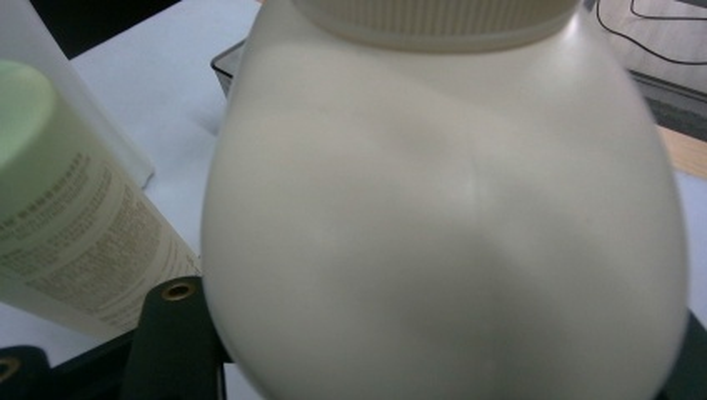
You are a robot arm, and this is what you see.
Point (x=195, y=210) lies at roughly 13 inches from the camera.
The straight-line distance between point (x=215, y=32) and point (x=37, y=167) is 17 inches.
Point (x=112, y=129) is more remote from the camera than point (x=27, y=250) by 6 inches.
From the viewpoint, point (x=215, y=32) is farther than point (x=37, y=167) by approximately 14 inches.
